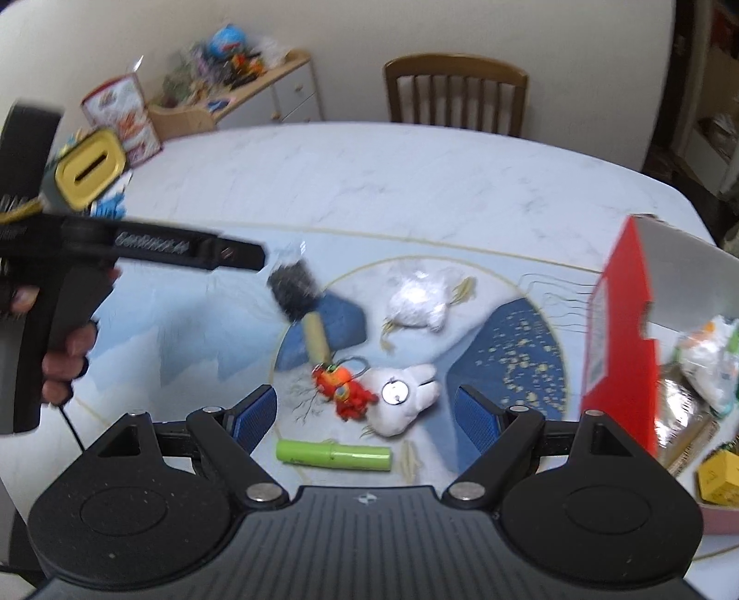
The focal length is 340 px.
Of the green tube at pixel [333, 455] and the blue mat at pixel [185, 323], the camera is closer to the green tube.
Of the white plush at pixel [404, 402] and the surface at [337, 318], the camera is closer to the white plush at pixel [404, 402].
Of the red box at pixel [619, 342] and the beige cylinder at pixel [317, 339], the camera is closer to the red box.
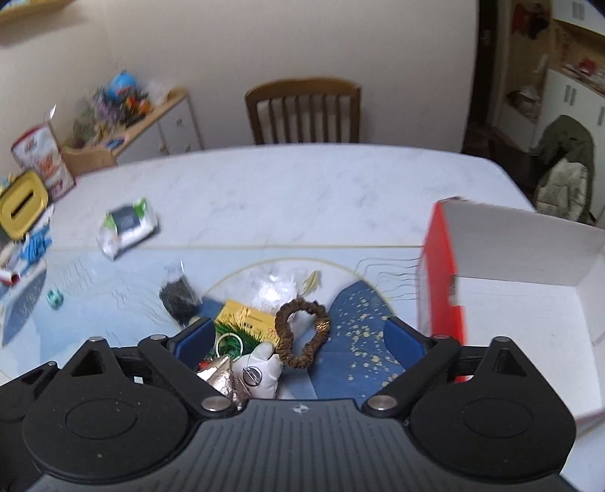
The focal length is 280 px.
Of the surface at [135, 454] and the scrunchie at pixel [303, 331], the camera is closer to the surface at [135, 454].
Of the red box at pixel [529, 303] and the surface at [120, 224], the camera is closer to the red box at pixel [529, 303].
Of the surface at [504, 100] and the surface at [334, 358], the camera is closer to the surface at [334, 358].
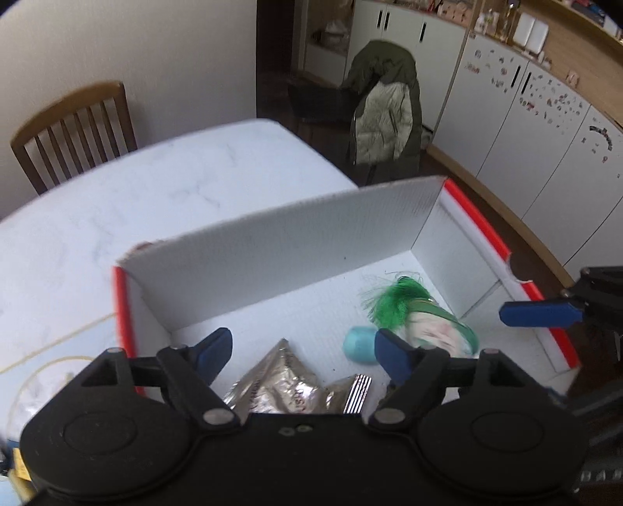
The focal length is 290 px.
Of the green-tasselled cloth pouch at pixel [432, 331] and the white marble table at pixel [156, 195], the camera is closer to the green-tasselled cloth pouch.
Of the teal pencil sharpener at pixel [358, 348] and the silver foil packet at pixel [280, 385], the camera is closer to the silver foil packet.
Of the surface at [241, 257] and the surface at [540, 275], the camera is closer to the surface at [241, 257].
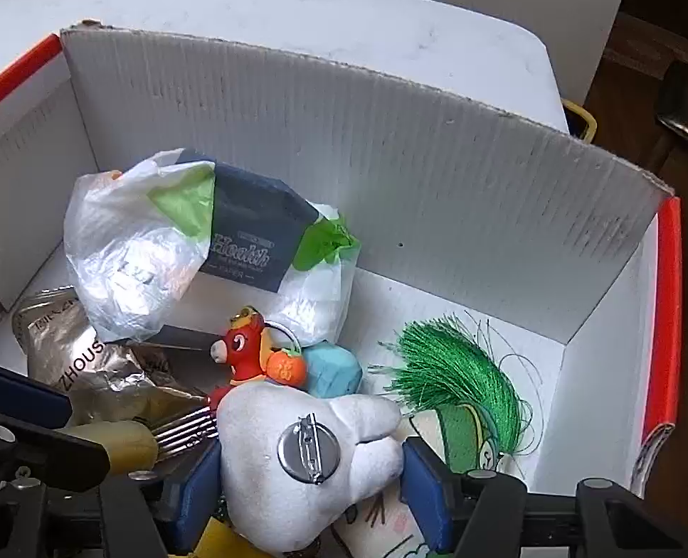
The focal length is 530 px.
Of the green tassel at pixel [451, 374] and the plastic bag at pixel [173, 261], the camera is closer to the plastic bag.
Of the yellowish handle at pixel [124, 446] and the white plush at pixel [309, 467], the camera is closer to the white plush.
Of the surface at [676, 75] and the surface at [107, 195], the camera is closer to the surface at [107, 195].
